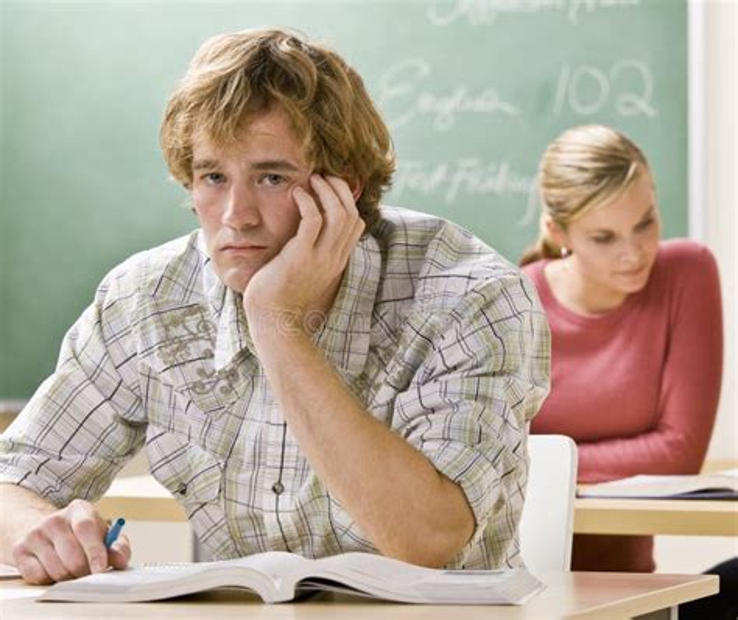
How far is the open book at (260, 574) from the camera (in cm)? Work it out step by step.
Edge pixels: (56, 584), (542, 584)
Physical size ≈ 38.0 cm
Size in pixels = 542 - 56 = 486 px
Focal length ≈ 2480 px
Distance = focal length · physical size / size in pixels = 2480 · 38.0 / 486 = 193.9 cm
